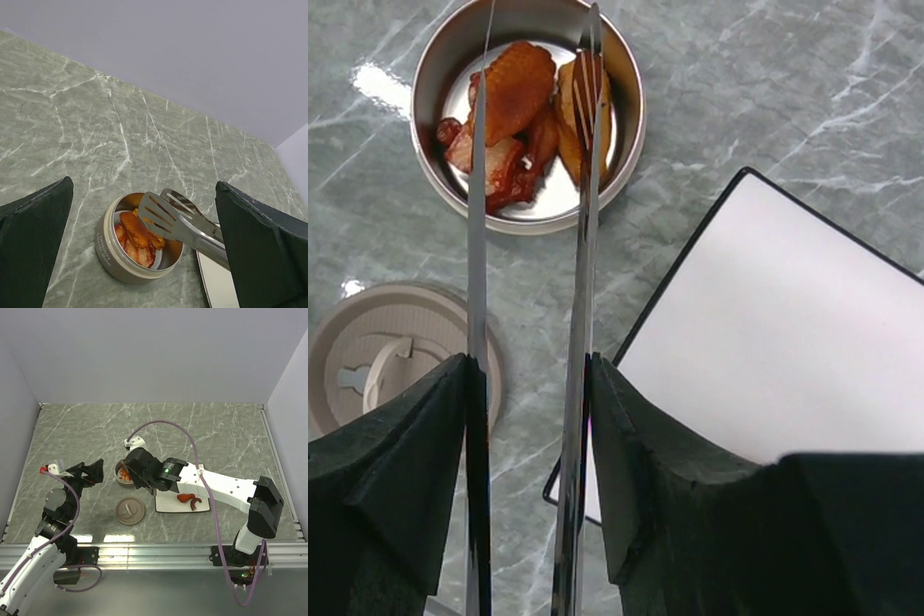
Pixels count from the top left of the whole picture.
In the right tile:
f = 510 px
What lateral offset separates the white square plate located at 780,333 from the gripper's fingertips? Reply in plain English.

From here, 139 mm to the right.

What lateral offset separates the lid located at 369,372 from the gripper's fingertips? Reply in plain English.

From here, 85 mm to the left.

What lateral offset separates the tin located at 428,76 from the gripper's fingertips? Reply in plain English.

From here, 53 mm to the left.

